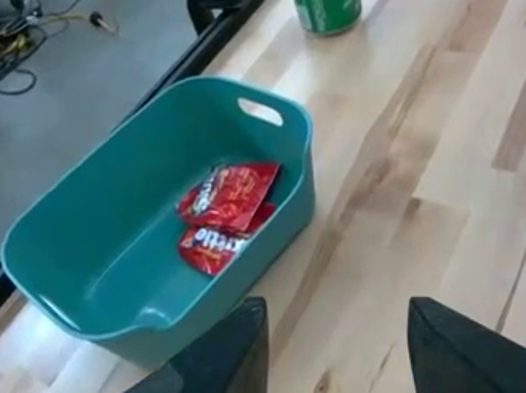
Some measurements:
left or right to line up w/ the teal bin at x=93, y=264? Tell me briefly.
Left.
how far ahead along the gripper direction is the teal bin at x=93, y=264
Tell me briefly.
273 mm from the fingertips.
how far till the fingertips are even with the red packet at x=218, y=206
Tell me briefly.
The red packet at x=218, y=206: 277 mm.
Which side would I find the red packet at x=218, y=206 on relative to my fingers, left or right? Tell me briefly.
Left, I think.
